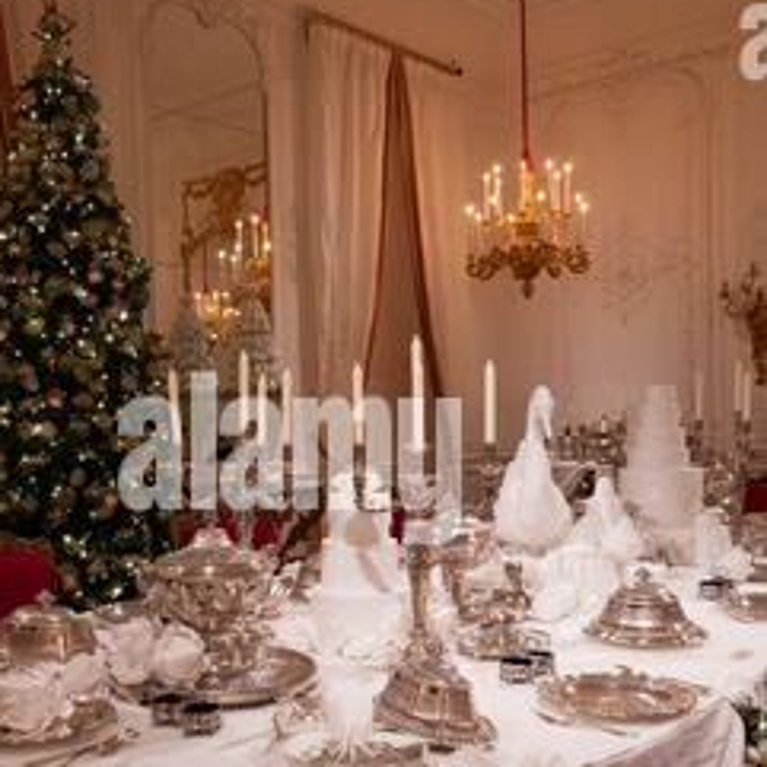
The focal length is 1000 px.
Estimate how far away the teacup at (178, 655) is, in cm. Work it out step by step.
Edge pixels: (177, 625), (177, 687)
True size ≈ 11.7 cm
Size in pixels = 687 - 625 = 62 px
Distance = focal length · true size / size in pixels = 1000 · 11.7 / 62 = 188.7 cm
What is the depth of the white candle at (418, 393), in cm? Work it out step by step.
Edge pixels: (416, 334), (419, 451)
True size ≈ 19.5 cm
Size in pixels = √((419 - 416)² + (451 - 334)²) = 117 px
Distance = focal length · true size / size in pixels = 1000 · 19.5 / 117 = 166.7 cm
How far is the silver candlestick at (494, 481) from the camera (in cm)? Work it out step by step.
Edge pixels: (497, 443), (485, 519)
True size ≈ 20.6 cm
Size in pixels = √((497 - 485)² + (519 - 443)²) = 77 px
Distance = focal length · true size / size in pixels = 1000 · 20.6 / 77 = 267.5 cm
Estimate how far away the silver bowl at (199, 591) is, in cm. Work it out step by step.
Edge pixels: (156, 558), (252, 665)
True size ≈ 29.1 cm
Size in pixels = √((252 - 156)² + (665 - 558)²) = 144 px
Distance = focal length · true size / size in pixels = 1000 · 29.1 / 144 = 202.1 cm
